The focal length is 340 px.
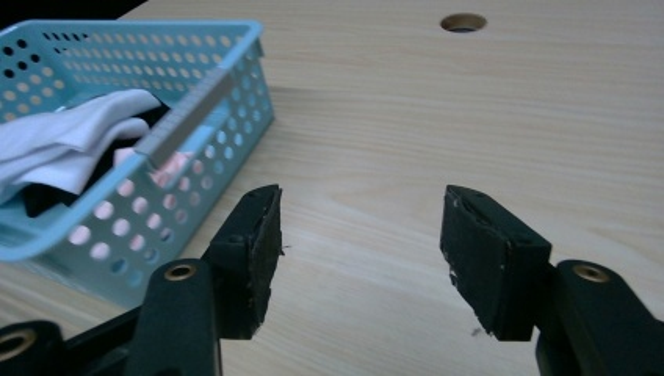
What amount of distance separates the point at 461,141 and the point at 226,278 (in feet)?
0.748

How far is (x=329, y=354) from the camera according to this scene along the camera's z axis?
0.568 ft

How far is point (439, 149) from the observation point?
0.835 ft

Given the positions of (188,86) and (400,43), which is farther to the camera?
(400,43)

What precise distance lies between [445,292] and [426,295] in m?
0.010

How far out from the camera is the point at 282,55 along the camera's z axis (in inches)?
15.23

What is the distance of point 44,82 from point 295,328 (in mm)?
390

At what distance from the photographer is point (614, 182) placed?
214 mm

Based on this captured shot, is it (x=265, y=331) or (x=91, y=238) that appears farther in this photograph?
(x=265, y=331)

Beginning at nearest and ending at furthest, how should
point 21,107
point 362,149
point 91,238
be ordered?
1. point 91,238
2. point 362,149
3. point 21,107

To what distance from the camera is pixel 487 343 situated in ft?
0.544

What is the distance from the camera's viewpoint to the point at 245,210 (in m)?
0.084

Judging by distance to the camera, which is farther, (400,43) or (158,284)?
(400,43)

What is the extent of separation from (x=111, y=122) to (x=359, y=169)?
19.5cm

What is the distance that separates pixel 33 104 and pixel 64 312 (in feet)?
0.879

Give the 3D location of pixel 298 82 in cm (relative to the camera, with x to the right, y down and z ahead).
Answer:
(-3.3, -10.8, 34.5)

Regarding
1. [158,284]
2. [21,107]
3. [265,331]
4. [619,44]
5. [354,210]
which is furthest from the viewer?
[21,107]

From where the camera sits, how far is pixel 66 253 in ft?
0.495

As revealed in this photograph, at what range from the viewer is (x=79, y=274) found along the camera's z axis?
160mm

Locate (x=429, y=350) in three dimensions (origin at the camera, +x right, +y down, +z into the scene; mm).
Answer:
(49, 80, 168)

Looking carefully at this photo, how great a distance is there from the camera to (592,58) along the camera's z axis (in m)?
0.299

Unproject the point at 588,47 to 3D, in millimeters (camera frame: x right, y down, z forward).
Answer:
(238, -130, 311)

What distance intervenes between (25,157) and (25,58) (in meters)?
0.162
